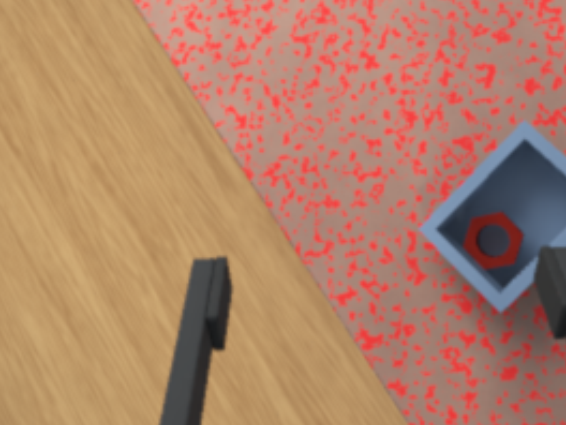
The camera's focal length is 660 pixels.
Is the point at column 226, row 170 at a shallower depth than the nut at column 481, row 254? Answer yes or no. No
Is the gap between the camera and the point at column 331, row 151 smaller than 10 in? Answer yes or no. No
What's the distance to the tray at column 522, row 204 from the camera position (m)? 0.404 m
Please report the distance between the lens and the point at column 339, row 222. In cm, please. 45.3 cm
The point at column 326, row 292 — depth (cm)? 45.6 cm
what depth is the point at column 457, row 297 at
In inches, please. 16.6 in
